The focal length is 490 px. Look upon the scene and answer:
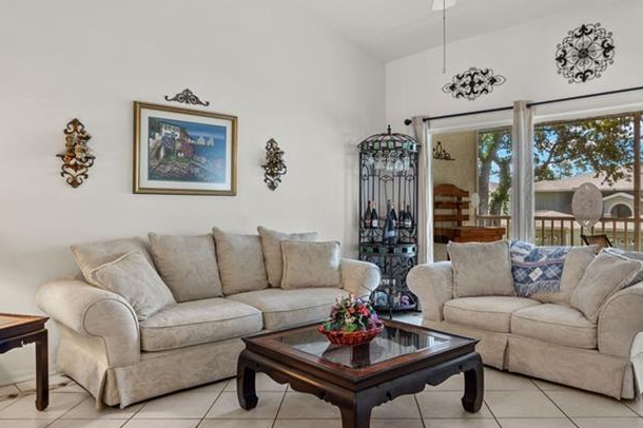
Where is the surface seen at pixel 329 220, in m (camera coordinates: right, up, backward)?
(0.10, -0.07, -5.48)

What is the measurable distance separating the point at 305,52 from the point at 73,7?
225 cm

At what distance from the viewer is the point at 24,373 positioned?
3.58 m

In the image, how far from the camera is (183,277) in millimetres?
3866

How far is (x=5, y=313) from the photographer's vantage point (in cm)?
335

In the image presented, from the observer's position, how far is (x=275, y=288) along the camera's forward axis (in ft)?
14.3

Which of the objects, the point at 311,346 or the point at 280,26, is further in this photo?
the point at 280,26

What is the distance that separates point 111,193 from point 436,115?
3.45m

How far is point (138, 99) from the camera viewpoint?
4.10 metres

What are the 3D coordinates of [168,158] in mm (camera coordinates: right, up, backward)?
(-1294, 475, -4282)

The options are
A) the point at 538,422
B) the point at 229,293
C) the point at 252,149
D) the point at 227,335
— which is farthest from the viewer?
the point at 252,149

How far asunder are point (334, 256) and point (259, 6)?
2.55 m

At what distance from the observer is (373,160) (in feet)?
18.9

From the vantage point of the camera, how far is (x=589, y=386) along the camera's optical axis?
120 inches

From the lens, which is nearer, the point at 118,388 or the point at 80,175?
the point at 118,388

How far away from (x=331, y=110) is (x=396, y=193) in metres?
1.27

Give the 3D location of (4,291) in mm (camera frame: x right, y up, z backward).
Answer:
(-2142, -524, -3499)

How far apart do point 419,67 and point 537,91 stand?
1.52 meters

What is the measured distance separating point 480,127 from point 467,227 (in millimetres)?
1257

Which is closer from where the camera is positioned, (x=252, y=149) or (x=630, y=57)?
(x=630, y=57)

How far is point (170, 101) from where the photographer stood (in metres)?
4.29

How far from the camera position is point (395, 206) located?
588cm

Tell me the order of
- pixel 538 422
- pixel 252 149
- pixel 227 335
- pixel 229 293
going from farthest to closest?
1. pixel 252 149
2. pixel 229 293
3. pixel 227 335
4. pixel 538 422
